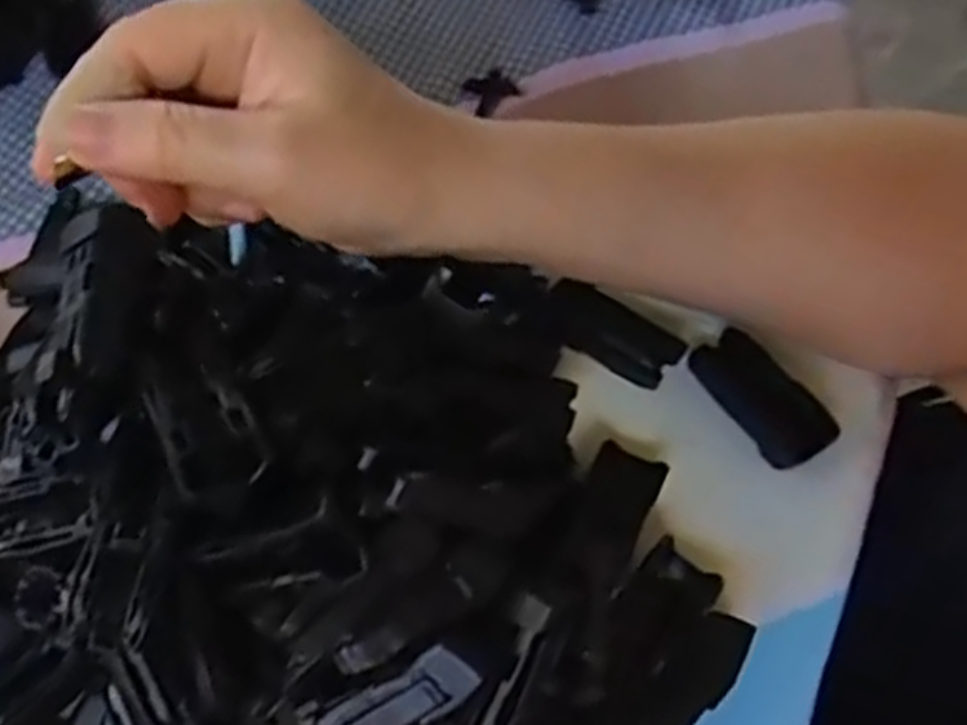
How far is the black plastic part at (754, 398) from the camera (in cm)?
32.9
